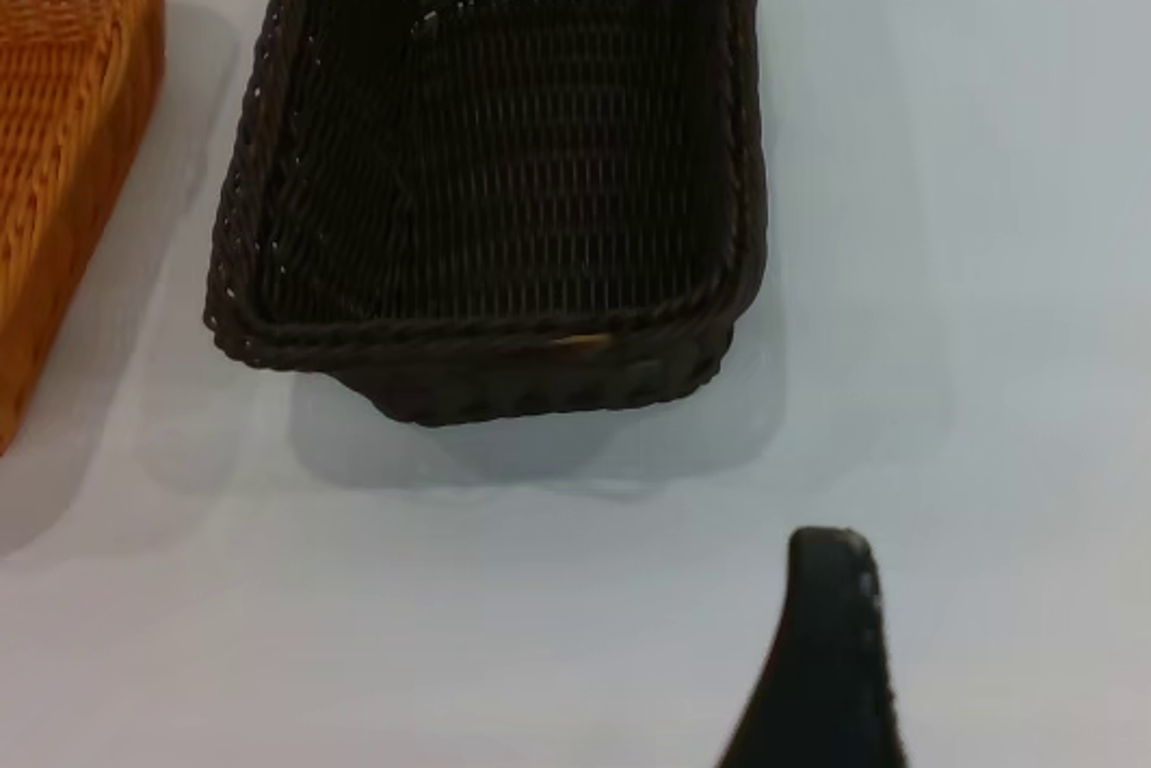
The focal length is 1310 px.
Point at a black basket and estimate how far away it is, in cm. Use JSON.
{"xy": [511, 98], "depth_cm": 59.0}
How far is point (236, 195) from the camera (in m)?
0.462
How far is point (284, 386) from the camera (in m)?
0.525
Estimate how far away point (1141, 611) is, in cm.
46.3
